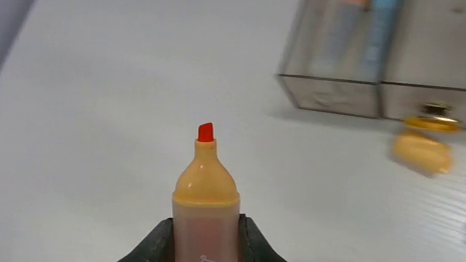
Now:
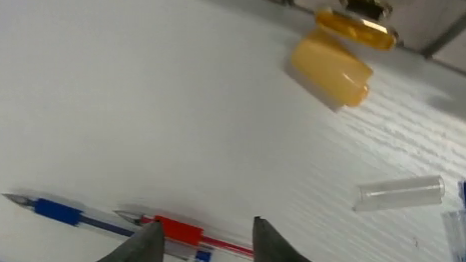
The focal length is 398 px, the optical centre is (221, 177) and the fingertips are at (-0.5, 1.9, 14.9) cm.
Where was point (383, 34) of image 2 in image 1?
[450, 123]
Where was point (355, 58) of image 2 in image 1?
[437, 141]
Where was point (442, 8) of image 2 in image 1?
out of view
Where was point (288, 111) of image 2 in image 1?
[397, 184]
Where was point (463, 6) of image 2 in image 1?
out of view
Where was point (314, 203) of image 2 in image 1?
[433, 243]
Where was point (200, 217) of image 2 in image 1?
out of view
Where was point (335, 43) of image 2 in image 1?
[421, 135]
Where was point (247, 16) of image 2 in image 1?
[356, 130]
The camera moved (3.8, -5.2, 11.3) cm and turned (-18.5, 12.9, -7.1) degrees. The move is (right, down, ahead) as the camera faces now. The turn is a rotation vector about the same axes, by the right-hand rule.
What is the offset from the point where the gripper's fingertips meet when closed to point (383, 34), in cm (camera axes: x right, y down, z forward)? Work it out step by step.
Match in image 1: (450, 123)
Lens distortion: small
Corrected for the turn = (450, 123) rotated by (18.5, -12.9, 7.1) degrees = (369, 18)
Parallax in y = 18 - 34 = -16 px
Pixels from centre = 18 - 177 = -159 px
Depth = (focal length * move down - pixels from centre * move ahead) / parallax = (398 * (-5.2) - (-159) * 11.3) / (-16) = (-2069.6 - (-1796.7)) / (-16) = -272.9 / (-16) = 17.1 cm
Right of the camera: about 7.1 cm
Down from the camera: about -6.3 cm
Offset = (right, down, depth) - fingertips = (7.1, -6.3, 17.1) - (-0.5, 1.9, 14.9) = (7.6, -8.2, 2.2) cm
Between the fingers? no
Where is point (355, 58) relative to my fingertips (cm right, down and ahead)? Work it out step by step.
Match in image 1: (437, 141)
Lens distortion: small
Corrected for the turn = (437, 141) rotated by (18.5, -12.9, 7.1) degrees = (353, 35)
Parallax in y = 35 - 58 = -23 px
Pixels from centre = 35 - 177 = -142 px
Depth = (focal length * move down - pixels from centre * move ahead) / parallax = (398 * (-5.2) - (-142) * 11.3) / (-23) = (-2069.6 - (-1604.6)) / (-23) = -465 / (-23) = 20.2 cm
Right of the camera = (x - centre x) * depth / focal length = (355 - 221) * 20.2 / 398 = 6.8 cm
Down from the camera = (y - centre y) * depth / focal length = (58 - 177) * 20.2 / 398 = -6.0 cm
Offset = (right, down, depth) - fingertips = (6.8, -6.0, 20.2) - (-0.5, 1.9, 14.9) = (7.3, -7.9, 5.3) cm
Between the fingers? no
